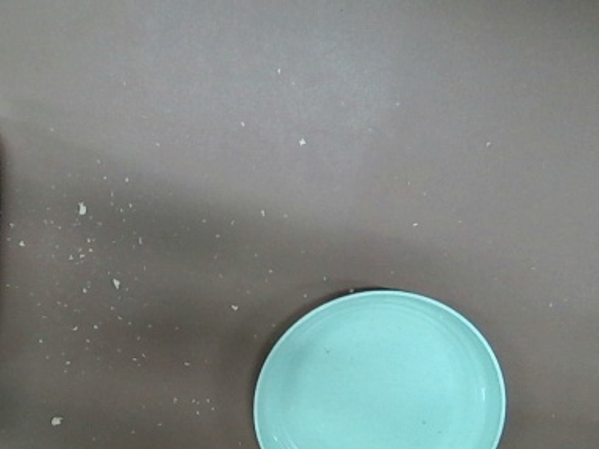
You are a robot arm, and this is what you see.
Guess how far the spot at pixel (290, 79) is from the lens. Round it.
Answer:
approximately 47 centimetres
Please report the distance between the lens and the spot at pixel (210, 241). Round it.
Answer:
approximately 48 centimetres
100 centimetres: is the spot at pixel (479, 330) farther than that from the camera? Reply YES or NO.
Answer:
NO
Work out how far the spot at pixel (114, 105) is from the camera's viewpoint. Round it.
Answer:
approximately 46 centimetres
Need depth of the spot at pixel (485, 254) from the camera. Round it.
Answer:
approximately 50 centimetres
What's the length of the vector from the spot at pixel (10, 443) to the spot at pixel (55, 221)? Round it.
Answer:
approximately 20 centimetres
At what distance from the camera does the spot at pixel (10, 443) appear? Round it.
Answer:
approximately 49 centimetres
